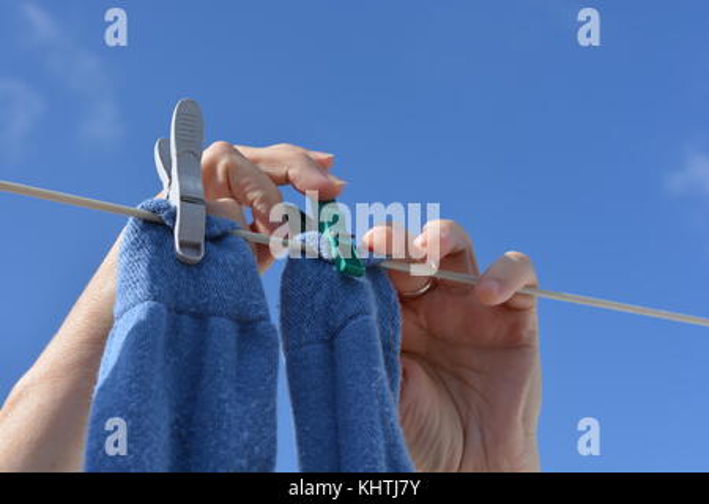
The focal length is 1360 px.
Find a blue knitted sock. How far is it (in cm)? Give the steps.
Pixel: (186, 358)
Edges: (174, 210), (183, 468)
Size in the image = √((183 − 174)² + (468 − 210)²) = 258 px
Physical size ≈ 11.8 cm
Depth = focal length × physical size / size in the image = 1360 × 11.8 / 258 = 62.2 cm
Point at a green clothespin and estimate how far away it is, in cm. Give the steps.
Pixel: (337, 240)
Edges: (322, 202), (355, 276)
Size in the image = √((355 − 322)² + (276 − 202)²) = 81 px
Physical size ≈ 4.2 cm
Depth = focal length × physical size / size in the image = 1360 × 4.2 / 81 = 70.5 cm
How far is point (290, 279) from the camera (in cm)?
69.0
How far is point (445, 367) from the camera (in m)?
0.842
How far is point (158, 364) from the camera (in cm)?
60.7
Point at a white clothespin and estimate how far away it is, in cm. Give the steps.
Pixel: (185, 178)
Edges: (181, 100), (189, 263)
Size in the image = √((189 − 181)² + (263 − 100)²) = 163 px
Physical size ≈ 8.3 cm
Depth = focal length × physical size / size in the image = 1360 × 8.3 / 163 = 69.3 cm
